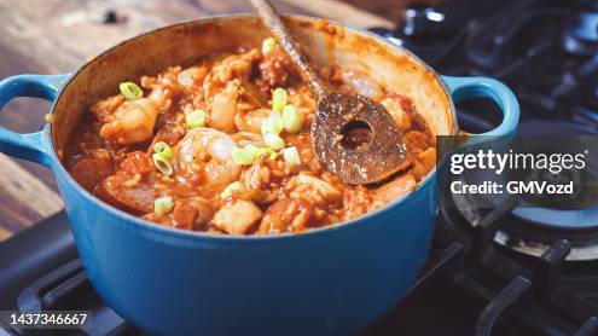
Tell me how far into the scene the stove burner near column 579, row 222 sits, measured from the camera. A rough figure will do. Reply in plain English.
The stove burner near column 579, row 222 lies at roughly 75 centimetres from the camera.

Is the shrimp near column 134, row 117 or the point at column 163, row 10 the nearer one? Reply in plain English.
In the comparison between the shrimp near column 134, row 117 and the point at column 163, row 10, the closer to the camera is the shrimp near column 134, row 117.

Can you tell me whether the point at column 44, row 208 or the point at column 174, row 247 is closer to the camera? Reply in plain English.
When the point at column 44, row 208 and the point at column 174, row 247 are compared by distance to the camera, the closer is the point at column 174, row 247.

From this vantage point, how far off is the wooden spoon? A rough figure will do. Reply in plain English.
The distance between the camera and the wooden spoon comes out to 75 centimetres.

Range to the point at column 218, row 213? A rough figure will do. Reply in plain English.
The depth of the point at column 218, row 213 is 68 centimetres.

